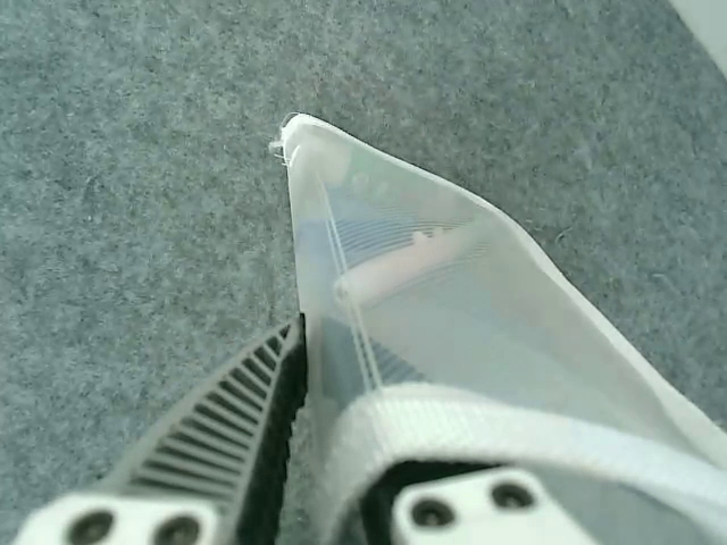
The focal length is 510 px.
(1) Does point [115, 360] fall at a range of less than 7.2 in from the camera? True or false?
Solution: false
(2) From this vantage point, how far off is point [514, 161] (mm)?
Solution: 286
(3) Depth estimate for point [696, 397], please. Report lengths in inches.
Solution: 12.6
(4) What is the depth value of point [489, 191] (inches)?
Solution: 11.2
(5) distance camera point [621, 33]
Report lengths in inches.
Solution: 11.6
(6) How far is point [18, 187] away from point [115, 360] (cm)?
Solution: 9.0
